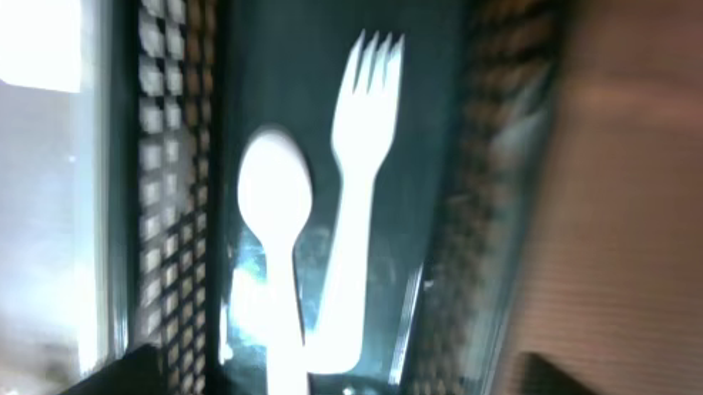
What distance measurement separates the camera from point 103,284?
23.3 cm

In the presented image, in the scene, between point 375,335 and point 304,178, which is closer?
point 304,178

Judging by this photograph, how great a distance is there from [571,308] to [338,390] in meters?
0.13

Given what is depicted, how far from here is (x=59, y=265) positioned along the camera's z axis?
23.6cm

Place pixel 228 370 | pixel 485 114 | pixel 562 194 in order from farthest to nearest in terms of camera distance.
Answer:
pixel 228 370, pixel 562 194, pixel 485 114

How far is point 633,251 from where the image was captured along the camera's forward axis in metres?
0.23

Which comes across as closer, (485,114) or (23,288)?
(485,114)

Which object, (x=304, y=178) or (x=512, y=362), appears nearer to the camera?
(x=304, y=178)

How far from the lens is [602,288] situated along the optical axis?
9.24 inches

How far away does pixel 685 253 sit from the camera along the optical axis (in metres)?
0.23

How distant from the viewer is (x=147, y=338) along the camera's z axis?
6.79 inches

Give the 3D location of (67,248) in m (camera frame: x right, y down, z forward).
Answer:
(-0.147, 0.026, 0.233)

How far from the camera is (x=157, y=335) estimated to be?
0.590ft

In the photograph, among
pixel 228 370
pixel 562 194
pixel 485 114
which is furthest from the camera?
pixel 228 370

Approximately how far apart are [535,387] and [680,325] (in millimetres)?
208

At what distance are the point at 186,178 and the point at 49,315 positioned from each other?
0.13 metres

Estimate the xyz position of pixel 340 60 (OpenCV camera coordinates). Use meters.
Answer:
(-0.005, -0.060, 0.205)

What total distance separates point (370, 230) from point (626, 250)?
0.417 ft

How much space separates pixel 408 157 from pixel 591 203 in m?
0.09

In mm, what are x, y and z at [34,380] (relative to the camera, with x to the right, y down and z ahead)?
(-181, 104, 254)

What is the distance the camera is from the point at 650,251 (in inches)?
9.02

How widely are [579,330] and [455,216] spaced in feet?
0.32

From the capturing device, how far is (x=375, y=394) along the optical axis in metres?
0.24
